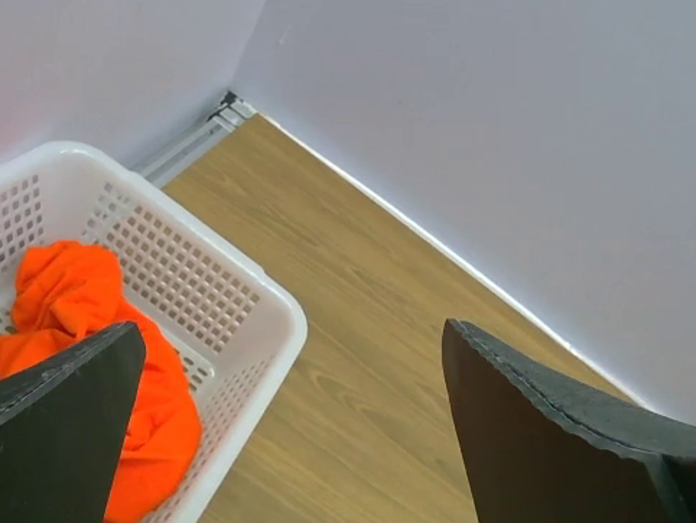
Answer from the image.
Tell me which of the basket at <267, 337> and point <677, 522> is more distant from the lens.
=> The basket at <267, 337>.
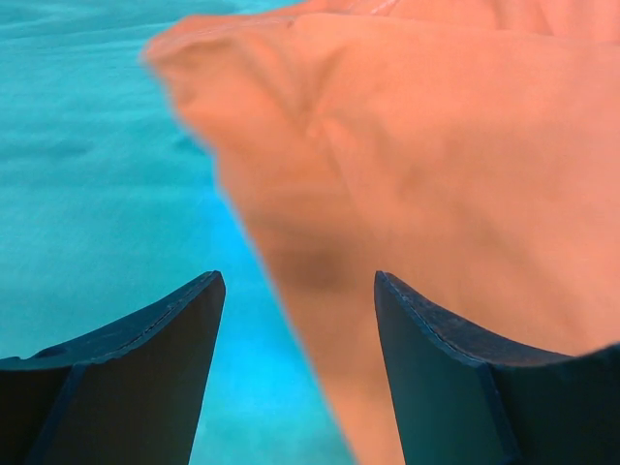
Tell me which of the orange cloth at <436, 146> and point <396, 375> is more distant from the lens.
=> The orange cloth at <436, 146>.
